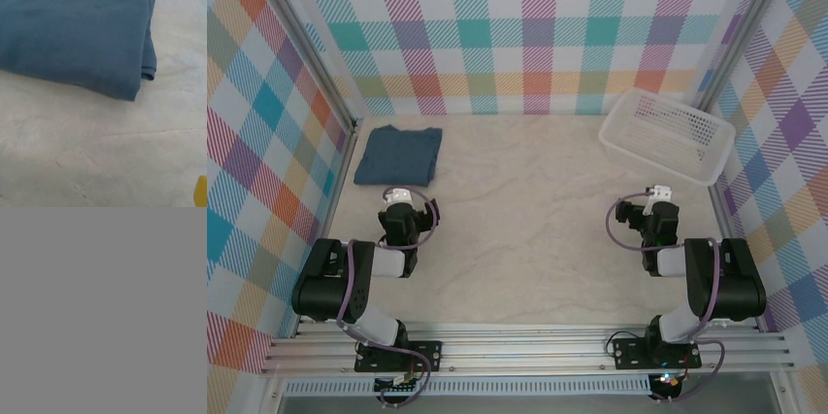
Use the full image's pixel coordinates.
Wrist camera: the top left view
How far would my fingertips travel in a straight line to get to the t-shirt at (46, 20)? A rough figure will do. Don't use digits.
Fifteen centimetres
